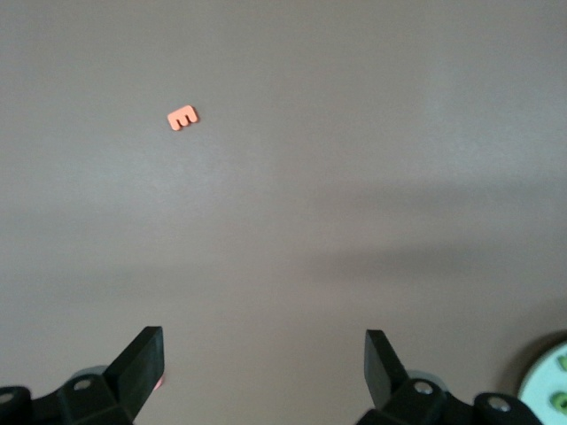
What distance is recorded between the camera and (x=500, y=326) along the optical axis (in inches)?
16.68

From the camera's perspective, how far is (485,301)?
0.421 m

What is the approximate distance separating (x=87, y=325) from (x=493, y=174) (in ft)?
1.773

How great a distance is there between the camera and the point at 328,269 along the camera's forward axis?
42.3cm

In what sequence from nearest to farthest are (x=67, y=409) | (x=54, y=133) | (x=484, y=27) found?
1. (x=67, y=409)
2. (x=484, y=27)
3. (x=54, y=133)

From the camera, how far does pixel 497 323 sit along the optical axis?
0.424 metres

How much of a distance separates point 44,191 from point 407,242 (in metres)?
0.453

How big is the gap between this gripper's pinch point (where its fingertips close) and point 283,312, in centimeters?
27.3

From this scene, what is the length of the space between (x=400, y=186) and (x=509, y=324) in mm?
223

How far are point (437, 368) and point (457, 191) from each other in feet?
0.738

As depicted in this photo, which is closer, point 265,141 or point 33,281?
point 265,141

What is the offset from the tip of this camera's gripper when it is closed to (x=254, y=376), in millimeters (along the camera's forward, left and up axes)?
(278, 30, -145)

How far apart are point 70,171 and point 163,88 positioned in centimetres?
15.5

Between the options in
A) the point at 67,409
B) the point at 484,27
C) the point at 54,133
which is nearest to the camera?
the point at 67,409

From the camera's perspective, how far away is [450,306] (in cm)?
42.3

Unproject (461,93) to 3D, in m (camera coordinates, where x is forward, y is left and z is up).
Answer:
(0.395, -0.203, 0.143)

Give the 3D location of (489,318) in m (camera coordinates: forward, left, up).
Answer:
(0.423, -0.253, -0.127)

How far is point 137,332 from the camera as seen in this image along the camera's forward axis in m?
0.441

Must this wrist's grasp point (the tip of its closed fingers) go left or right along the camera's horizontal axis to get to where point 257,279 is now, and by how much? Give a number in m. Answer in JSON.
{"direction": "left", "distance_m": 0.026}

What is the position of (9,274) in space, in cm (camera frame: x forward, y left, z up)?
(43.9, 35.7, -7.4)

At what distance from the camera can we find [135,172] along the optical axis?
0.418 m

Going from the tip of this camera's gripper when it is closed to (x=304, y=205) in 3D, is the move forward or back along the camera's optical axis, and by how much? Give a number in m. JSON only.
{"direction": "forward", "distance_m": 0.252}

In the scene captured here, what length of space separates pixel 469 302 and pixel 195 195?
0.363 m

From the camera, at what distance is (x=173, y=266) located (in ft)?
1.411

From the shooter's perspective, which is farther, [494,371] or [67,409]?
[494,371]

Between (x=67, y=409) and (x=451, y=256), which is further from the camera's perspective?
(x=451, y=256)

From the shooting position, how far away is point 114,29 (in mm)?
401
